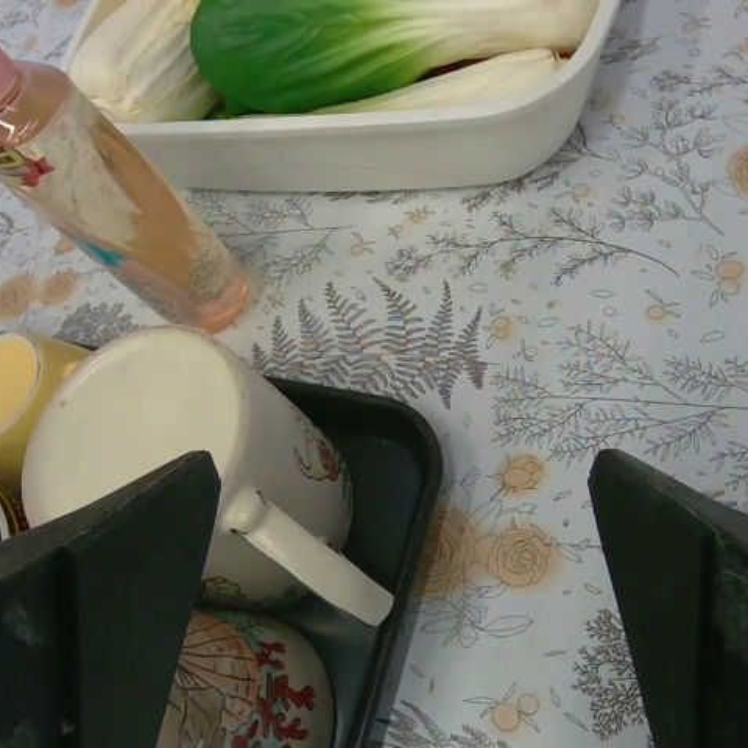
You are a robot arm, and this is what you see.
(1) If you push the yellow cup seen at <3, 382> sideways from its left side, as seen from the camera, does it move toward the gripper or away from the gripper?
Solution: toward the gripper
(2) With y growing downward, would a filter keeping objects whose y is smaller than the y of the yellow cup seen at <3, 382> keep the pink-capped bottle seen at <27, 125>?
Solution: yes
